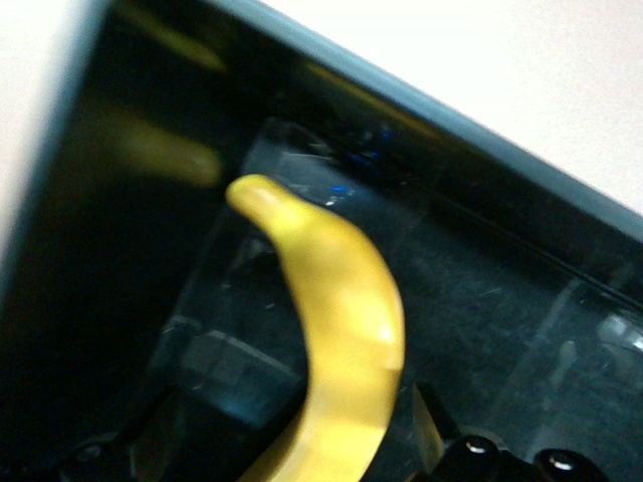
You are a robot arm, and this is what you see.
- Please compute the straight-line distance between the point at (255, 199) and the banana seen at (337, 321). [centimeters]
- It's about 5.5cm.
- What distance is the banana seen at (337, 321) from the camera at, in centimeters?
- 14.1cm or so.
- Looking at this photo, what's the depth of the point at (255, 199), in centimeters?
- That's 14.8cm.
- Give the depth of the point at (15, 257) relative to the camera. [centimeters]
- Close to 8.3cm.
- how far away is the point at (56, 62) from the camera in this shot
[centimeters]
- The depth is 17.3cm.
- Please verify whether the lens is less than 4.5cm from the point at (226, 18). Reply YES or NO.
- NO
